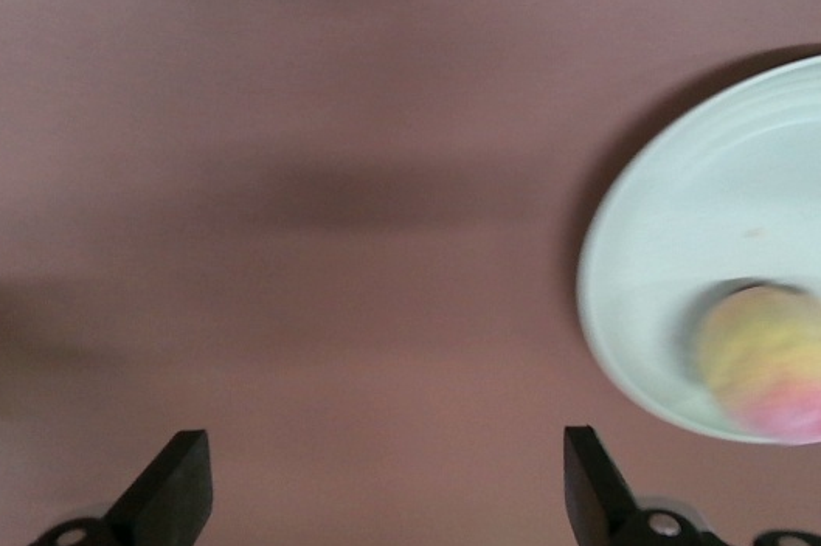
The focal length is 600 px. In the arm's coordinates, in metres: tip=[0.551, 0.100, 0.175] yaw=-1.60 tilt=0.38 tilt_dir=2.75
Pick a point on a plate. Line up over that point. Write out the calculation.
Plate: pixel (784, 182)
Where the gripper would land: (448, 185)
Offset right in the image ≈ 0.164 m
Offset up in the image ≈ 0.011 m
Image right, in the arm's axes = (cos(yaw), sin(yaw)) = (cos(-1.60), sin(-1.60)) = (-0.029, -1.000)
Image up, in the arm's axes = (-sin(yaw), cos(yaw)) = (1.000, -0.029)
Move = offset right × image right + offset up × image up = 0.164 × (-0.029, -1.000) + 0.011 × (1.000, -0.029) = (0.006, -0.164) m
Goal = tip + move = (0.551, 0.100) + (0.006, -0.164) = (0.557, -0.064) m
Distance to move = √(0.006² + (-0.164)²) = 0.164 m
Lined up to begin with (within 0.02 m)? 0.164 ≥ 0.02, so no
